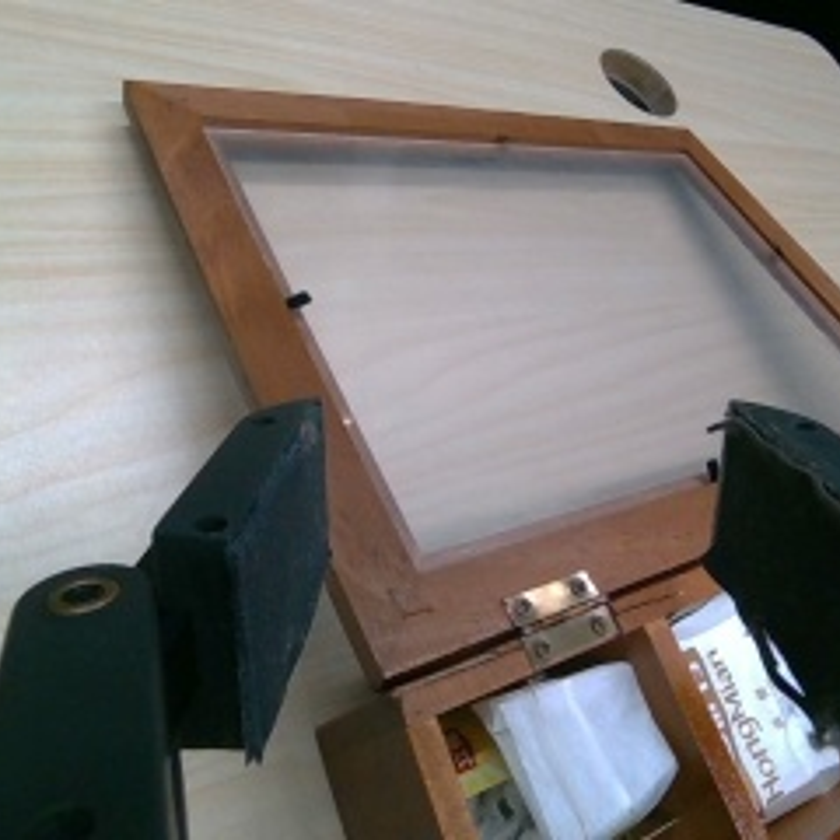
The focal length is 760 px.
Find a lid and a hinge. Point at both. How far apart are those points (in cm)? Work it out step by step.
Lid: at (505, 278), depth ~ 28.1 cm
Hinge: at (561, 617), depth ~ 16.3 cm
Offset across the image ~ 9.5 cm
Depth offset = 28.1 - 16.3 = 11.8 cm
Total distance = sqrt(offset across the image**2 + depth offset**2) = sqrt(9.5**2 + 11.8**2) = 15.1 cm
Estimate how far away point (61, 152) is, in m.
0.221
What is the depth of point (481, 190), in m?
0.299
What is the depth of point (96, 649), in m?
0.061
